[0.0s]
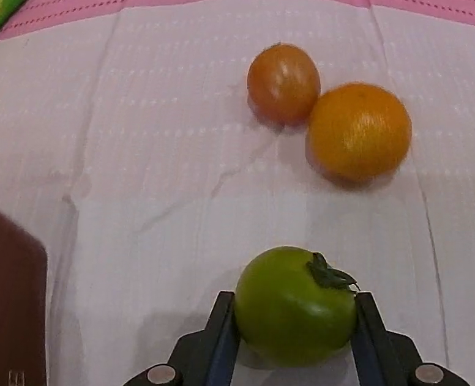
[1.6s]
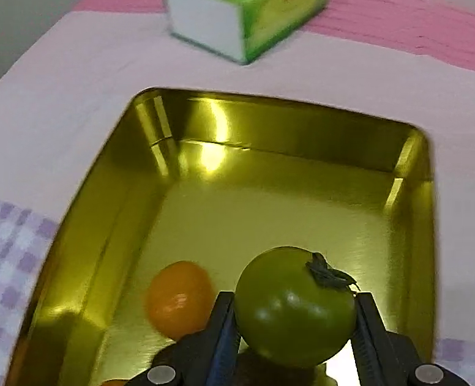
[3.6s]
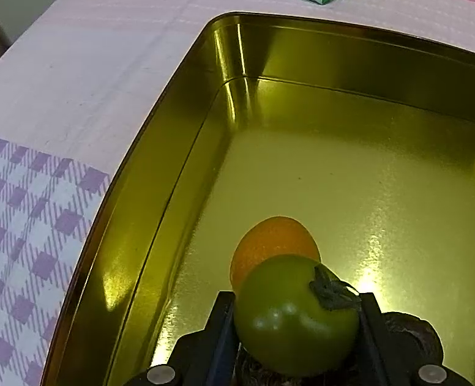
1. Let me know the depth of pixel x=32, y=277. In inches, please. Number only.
6.8
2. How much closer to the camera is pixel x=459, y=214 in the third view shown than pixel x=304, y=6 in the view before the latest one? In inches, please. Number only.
6.2
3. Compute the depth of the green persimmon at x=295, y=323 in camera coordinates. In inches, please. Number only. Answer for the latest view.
3.6
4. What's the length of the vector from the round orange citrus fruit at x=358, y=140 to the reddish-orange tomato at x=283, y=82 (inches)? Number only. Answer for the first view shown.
1.5
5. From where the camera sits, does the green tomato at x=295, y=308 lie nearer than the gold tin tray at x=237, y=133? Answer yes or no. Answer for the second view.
Yes.
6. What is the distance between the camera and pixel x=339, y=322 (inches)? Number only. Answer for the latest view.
3.6
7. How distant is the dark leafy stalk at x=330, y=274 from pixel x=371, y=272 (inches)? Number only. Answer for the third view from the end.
1.6
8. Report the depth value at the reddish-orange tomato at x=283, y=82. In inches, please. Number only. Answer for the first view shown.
5.6
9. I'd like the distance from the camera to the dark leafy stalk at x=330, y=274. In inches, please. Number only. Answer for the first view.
3.8
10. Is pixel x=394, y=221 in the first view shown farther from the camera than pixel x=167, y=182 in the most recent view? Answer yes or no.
No.
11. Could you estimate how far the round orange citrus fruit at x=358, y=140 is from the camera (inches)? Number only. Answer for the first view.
4.9
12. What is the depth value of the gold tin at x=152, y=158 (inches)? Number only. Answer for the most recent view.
6.0
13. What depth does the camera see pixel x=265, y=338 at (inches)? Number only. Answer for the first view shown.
3.8
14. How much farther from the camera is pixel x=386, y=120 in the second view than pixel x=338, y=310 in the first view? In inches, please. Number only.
3.8
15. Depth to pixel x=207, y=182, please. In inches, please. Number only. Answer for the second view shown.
9.2
